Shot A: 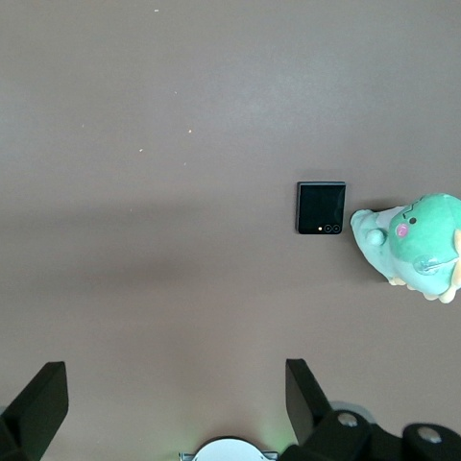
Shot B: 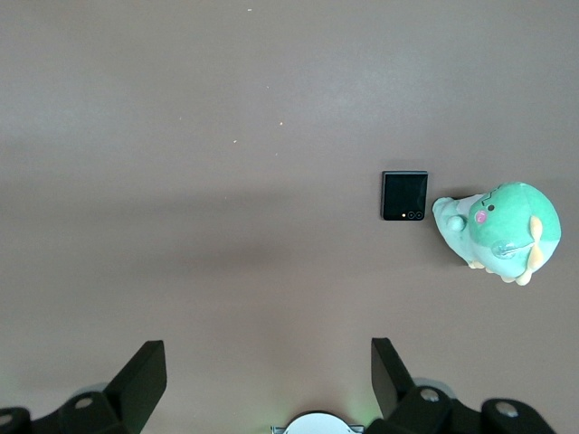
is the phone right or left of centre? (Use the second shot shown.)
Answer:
Right.
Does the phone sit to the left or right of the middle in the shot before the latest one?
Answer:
Right.
